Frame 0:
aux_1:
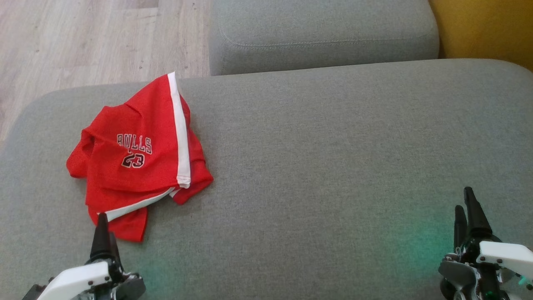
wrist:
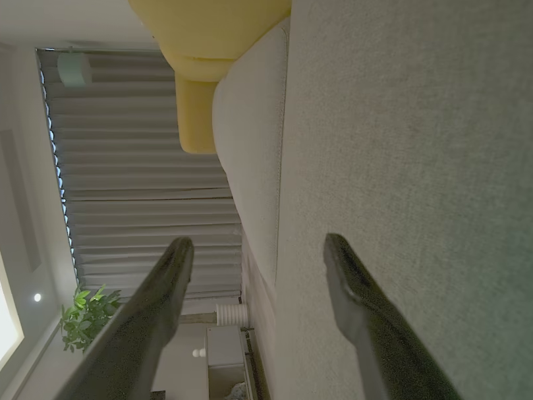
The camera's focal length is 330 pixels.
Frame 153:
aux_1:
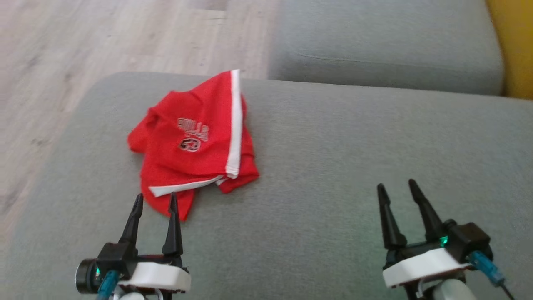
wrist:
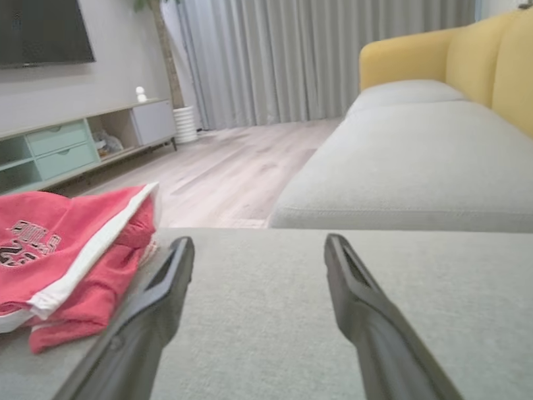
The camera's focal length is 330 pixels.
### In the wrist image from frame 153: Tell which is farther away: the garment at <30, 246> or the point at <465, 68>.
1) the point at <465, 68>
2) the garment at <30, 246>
1

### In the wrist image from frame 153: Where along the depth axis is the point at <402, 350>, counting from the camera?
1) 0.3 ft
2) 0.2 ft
2

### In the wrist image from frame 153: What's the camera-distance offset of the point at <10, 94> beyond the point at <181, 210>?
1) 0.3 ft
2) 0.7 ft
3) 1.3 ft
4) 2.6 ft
3

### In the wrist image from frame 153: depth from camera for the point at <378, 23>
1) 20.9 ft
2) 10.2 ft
2

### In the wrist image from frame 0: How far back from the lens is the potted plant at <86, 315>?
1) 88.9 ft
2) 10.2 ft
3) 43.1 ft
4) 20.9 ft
2

